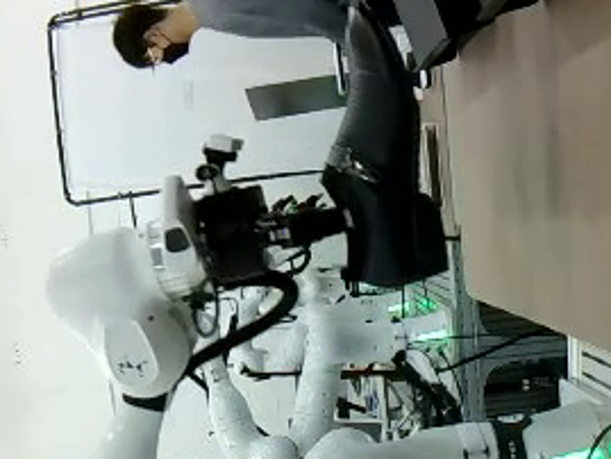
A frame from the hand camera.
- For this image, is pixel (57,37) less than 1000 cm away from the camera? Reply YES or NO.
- YES
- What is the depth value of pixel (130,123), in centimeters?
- 480.7 cm
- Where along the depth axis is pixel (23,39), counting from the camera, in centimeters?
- 510.4 cm
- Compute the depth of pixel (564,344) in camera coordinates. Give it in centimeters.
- 207.1 cm
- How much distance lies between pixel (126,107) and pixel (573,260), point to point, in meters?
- 4.344 m
